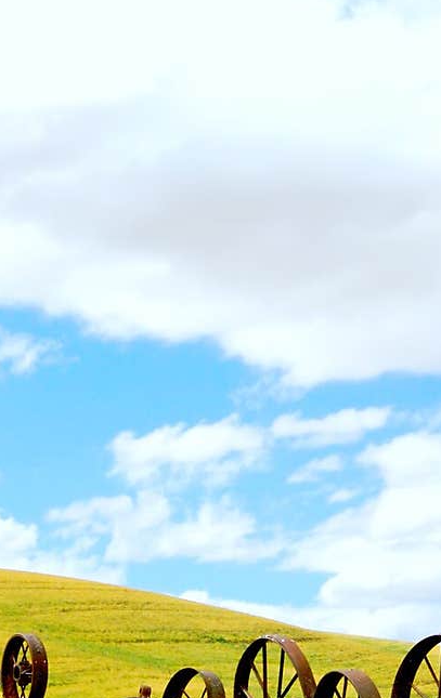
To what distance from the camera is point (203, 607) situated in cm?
3864

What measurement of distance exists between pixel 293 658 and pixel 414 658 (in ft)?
3.47

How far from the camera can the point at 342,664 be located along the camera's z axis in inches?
1076

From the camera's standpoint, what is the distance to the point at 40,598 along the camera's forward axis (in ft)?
123

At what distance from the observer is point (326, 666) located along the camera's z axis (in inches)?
1124

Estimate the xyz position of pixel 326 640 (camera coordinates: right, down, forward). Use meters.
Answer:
(2.95, 8.18, 32.73)

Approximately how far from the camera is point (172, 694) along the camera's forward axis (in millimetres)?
8798

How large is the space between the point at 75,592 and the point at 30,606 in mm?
3450

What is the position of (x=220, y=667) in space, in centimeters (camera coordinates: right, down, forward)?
(-2, 806, 2957)

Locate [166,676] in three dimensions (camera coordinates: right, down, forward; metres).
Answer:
(-1.30, 7.79, 27.80)

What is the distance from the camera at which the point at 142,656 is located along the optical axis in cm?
2969

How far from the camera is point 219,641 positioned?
1298 inches

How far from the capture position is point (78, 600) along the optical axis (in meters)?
37.5

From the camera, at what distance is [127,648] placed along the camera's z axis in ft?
99.6
